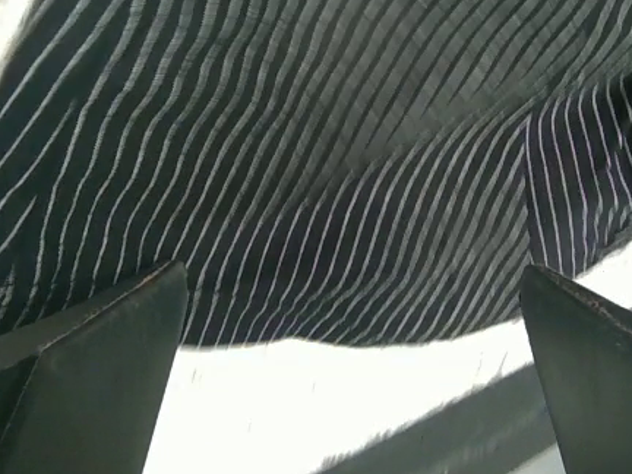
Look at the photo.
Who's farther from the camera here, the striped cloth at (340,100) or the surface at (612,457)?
the striped cloth at (340,100)
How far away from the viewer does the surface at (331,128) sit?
15.0 cm
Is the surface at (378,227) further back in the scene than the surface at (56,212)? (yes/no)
yes
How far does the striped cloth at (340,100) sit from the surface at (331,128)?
0.8 cm
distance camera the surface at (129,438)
12.0 cm
